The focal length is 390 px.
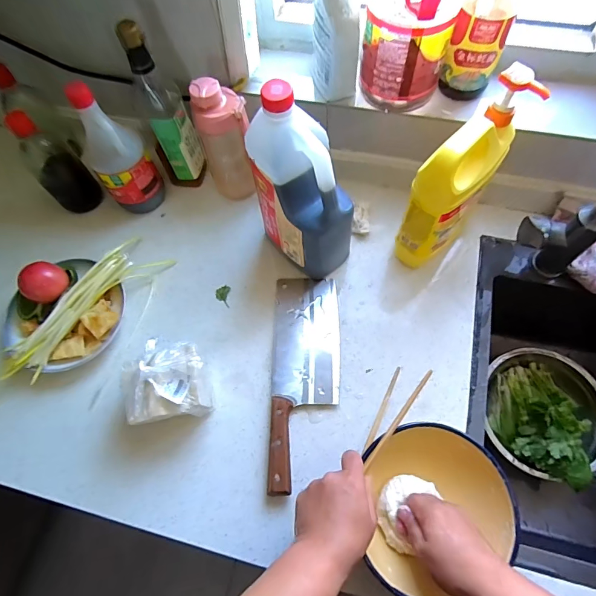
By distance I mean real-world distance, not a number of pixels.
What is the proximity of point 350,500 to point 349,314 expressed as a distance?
263 millimetres

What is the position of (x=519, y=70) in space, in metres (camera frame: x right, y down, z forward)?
(0.239, -0.246, 0.420)

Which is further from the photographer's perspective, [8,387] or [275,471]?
[8,387]

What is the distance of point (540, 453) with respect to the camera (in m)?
0.602

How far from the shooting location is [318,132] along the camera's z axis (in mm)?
453

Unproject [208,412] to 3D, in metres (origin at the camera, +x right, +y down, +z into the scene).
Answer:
(-0.119, 0.152, 0.515)

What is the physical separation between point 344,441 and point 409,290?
244mm

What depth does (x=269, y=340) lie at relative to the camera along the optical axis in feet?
1.853

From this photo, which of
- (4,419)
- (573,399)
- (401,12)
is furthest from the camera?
(573,399)

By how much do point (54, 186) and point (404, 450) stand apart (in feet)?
2.134

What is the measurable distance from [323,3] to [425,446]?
1.869ft

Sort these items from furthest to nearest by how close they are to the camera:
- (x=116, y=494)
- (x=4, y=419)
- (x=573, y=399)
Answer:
(x=573, y=399) > (x=4, y=419) > (x=116, y=494)

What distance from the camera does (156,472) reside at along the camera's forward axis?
49.7 cm

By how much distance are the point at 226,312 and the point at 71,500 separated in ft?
1.002

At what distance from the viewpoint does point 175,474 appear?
49.6 cm

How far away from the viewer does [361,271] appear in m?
0.609

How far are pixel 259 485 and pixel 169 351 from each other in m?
0.201

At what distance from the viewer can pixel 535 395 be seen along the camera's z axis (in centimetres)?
66.6

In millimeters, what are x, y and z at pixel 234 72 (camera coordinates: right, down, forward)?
(-92, -325, 561)

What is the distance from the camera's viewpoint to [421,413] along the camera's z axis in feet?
1.703

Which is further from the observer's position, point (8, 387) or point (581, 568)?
point (8, 387)

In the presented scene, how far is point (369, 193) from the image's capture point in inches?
26.20
